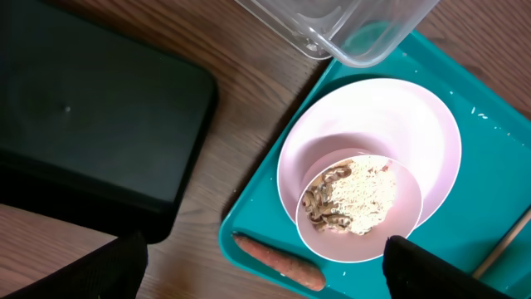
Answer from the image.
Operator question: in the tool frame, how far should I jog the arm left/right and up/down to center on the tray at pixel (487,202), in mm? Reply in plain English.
The sideways and vertical offset from the gripper's axis to the tray at pixel (487,202) is 264mm to the right and 123mm down.

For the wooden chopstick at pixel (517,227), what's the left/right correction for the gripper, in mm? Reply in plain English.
The lateral offset of the wooden chopstick at pixel (517,227) from the gripper fingertips is 314mm to the right.

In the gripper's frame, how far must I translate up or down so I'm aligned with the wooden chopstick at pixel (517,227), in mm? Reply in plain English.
In the gripper's frame, the vertical correction needed to align with the wooden chopstick at pixel (517,227) is 162mm down.

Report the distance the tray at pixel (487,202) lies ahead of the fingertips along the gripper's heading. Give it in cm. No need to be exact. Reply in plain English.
The forward distance from the fingertips along the gripper's pointing direction to the tray at pixel (487,202) is 19cm.

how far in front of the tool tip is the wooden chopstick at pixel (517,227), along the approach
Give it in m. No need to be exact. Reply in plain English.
In the gripper's forward direction, the gap from the tips to the wooden chopstick at pixel (517,227) measures 0.19m.

